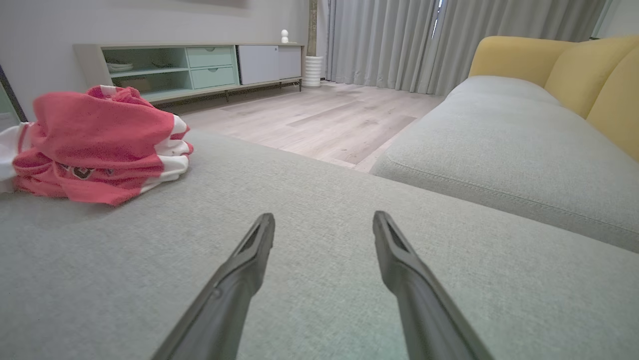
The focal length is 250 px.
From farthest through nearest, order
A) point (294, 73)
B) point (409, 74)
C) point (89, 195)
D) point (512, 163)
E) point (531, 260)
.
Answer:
point (409, 74) > point (294, 73) > point (512, 163) > point (89, 195) > point (531, 260)

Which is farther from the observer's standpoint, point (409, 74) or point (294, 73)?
point (409, 74)

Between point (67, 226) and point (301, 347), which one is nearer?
point (301, 347)

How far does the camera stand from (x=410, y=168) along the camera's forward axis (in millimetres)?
484

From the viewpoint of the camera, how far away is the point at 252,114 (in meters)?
2.00

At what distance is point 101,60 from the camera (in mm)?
1362

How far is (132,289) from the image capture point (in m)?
0.17

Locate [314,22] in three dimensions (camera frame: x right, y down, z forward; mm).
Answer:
(-62, -2109, 2883)

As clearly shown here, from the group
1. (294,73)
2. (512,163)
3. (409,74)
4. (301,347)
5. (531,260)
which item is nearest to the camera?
(301,347)

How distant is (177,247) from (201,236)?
20mm

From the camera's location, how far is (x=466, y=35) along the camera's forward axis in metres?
2.71

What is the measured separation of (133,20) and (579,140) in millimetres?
2535

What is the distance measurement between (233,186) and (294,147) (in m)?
1.19

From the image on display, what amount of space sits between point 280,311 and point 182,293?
0.234 ft

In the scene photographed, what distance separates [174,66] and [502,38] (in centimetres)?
267.1

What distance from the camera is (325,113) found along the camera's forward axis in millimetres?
2111

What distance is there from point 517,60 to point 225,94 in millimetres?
2569

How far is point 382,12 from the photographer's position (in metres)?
3.05

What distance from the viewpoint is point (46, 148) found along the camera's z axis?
0.736ft

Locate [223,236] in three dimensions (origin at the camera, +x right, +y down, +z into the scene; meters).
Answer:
(-0.084, 0.032, 0.216)

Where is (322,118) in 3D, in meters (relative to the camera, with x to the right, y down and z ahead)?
(0.018, -0.654, 1.969)

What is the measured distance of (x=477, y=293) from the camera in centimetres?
17.3
